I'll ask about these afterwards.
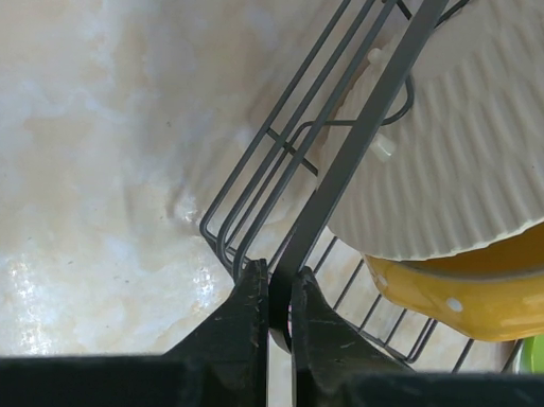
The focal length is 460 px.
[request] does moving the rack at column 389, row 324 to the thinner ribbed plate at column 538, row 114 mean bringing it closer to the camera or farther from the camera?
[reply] closer
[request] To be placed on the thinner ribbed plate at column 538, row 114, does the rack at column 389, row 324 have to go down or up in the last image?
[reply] up
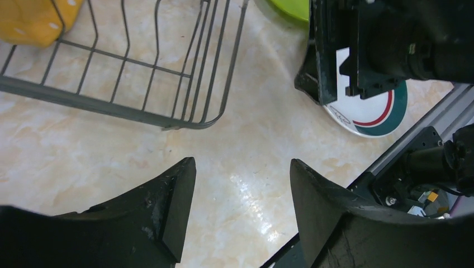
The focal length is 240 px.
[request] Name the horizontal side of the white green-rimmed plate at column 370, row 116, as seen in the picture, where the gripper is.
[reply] left
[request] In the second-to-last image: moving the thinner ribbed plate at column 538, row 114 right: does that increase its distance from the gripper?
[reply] yep
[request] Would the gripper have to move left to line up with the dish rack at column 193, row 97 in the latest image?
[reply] yep
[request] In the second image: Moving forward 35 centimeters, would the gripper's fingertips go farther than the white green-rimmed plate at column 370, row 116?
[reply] yep
